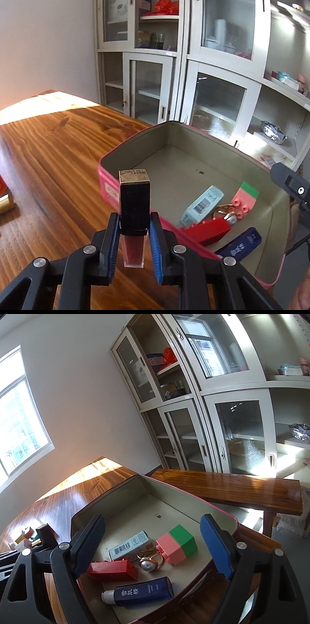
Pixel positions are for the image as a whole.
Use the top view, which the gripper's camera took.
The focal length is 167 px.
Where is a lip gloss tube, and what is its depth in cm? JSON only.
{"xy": [134, 207], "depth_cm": 10.7}
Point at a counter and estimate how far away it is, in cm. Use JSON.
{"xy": [40, 161], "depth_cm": 28.5}
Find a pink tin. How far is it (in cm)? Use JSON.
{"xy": [108, 188], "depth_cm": 19.6}
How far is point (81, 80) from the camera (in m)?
1.242
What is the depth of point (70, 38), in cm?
93.1
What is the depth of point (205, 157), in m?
0.282
